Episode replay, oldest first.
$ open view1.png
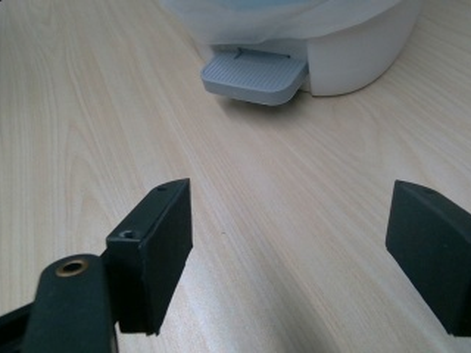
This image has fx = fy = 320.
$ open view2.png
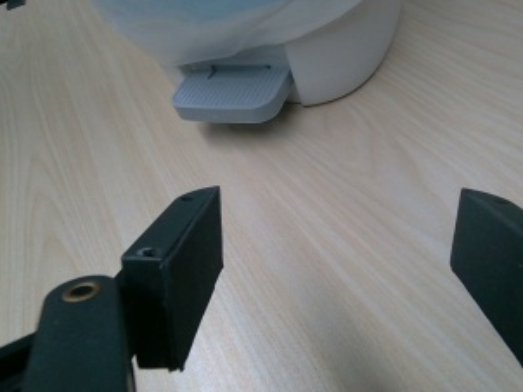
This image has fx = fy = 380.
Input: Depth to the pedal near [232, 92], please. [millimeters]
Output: 211mm
